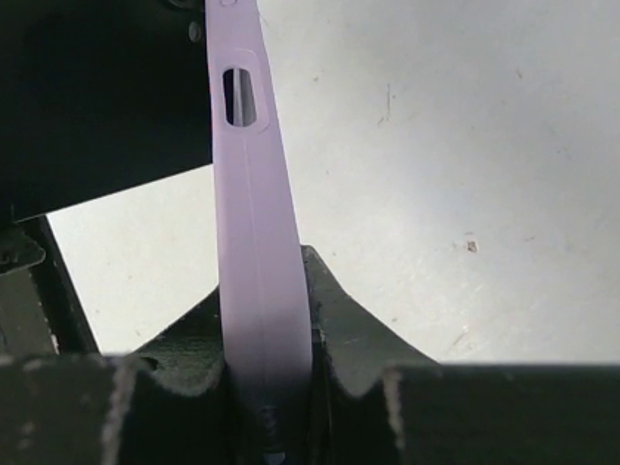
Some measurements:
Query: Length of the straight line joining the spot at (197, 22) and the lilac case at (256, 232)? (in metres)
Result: It's about 0.088 m.
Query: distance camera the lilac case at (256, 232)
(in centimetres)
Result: Around 8.4 cm.
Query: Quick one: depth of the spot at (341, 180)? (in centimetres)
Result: About 26.2 cm.
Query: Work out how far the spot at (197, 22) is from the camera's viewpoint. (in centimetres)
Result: 14.9 cm, roughly.
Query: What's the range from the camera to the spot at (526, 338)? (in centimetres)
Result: About 21.9 cm from the camera.
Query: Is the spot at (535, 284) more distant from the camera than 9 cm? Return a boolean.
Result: true
